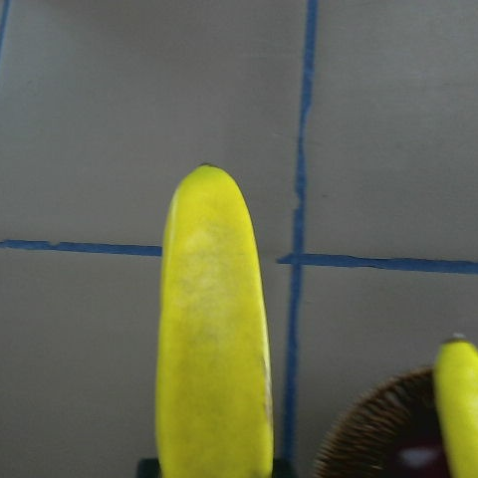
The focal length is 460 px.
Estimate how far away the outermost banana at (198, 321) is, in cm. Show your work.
Actual size ≈ 3.4 cm
Opposite edges: (160, 321), (265, 321)
Size in pixels = 265 − 160 = 105 px
Distance = focal length × actual size / size in pixels = 460 × 3.4 / 105 = 14.9 cm
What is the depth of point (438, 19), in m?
0.405
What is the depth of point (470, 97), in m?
0.383
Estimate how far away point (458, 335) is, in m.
0.354
